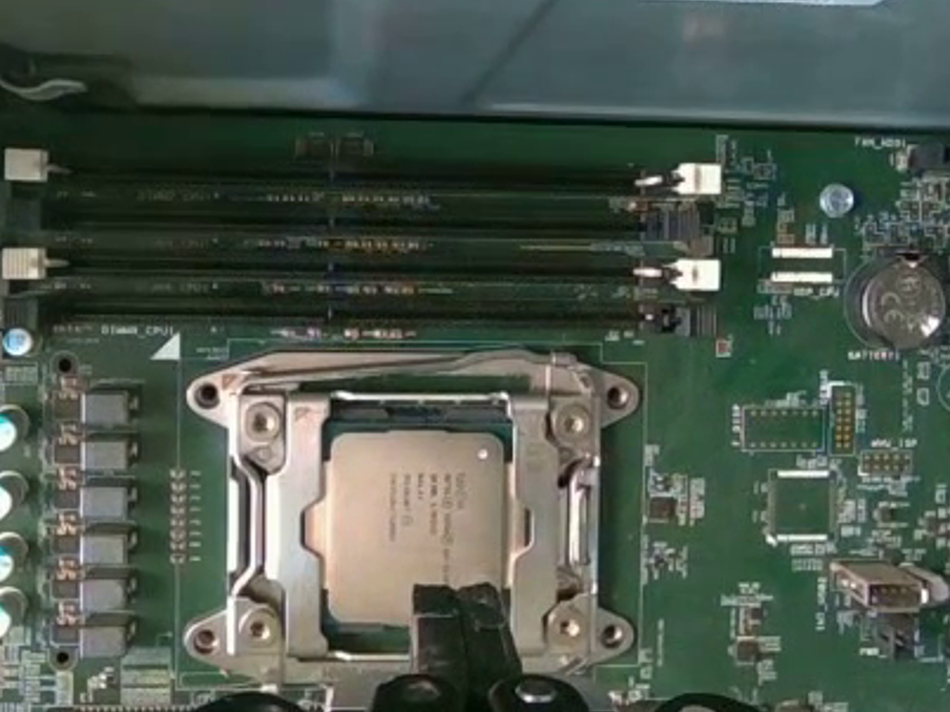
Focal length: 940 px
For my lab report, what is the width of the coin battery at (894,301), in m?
0.023 m
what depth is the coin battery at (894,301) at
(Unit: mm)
216 mm
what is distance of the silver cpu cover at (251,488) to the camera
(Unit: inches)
8.1 in
